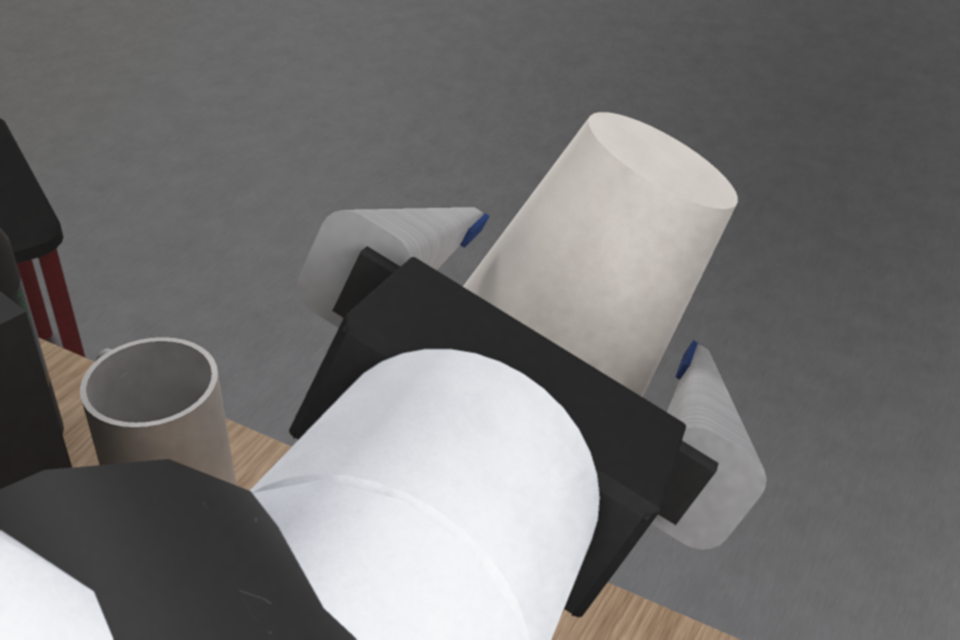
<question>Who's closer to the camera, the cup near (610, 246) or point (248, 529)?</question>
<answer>Point (248, 529).</answer>
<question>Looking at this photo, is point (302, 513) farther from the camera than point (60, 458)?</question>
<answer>No.</answer>
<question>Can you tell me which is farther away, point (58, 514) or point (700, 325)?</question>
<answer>Point (700, 325).</answer>
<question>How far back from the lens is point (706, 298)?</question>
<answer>About 224.6 cm.</answer>
